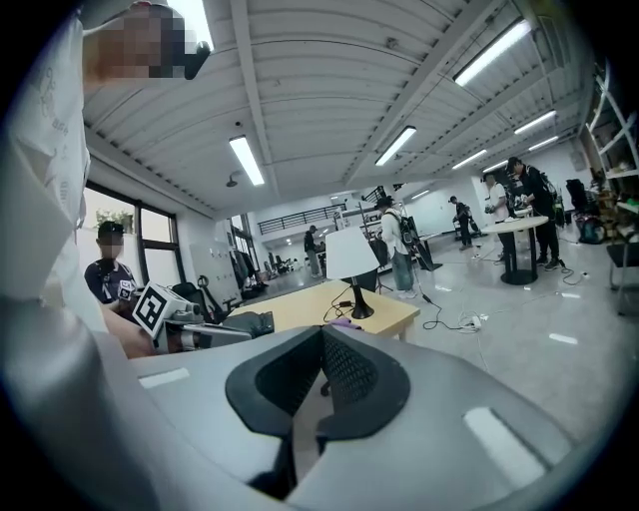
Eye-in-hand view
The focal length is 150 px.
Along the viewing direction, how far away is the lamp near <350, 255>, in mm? 512 mm
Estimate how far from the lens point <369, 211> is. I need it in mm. 3747 mm
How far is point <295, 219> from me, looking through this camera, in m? 4.141 m
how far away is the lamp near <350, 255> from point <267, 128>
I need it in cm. 224.3 cm
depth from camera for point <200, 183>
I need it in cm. 228.7 cm
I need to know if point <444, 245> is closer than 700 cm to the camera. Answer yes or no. Yes
